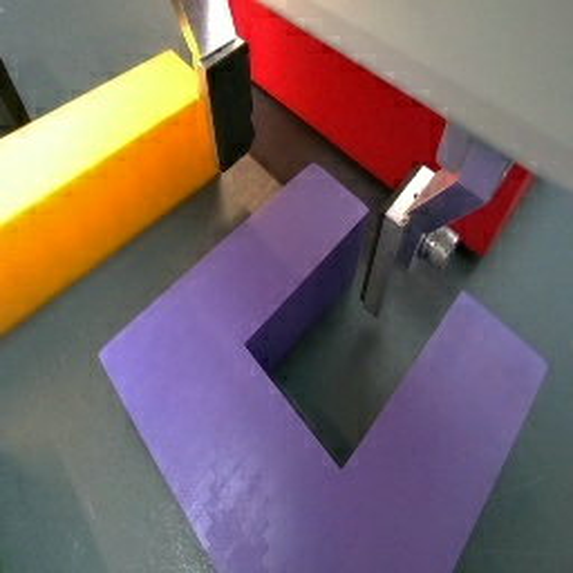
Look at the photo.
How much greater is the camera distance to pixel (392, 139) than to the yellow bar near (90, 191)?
about 23 mm
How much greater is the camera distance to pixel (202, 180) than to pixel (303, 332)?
about 40 mm
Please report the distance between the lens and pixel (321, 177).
about 144 mm
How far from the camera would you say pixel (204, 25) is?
about 128 mm
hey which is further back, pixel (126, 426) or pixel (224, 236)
pixel (224, 236)
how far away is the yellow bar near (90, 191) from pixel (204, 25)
about 67 mm
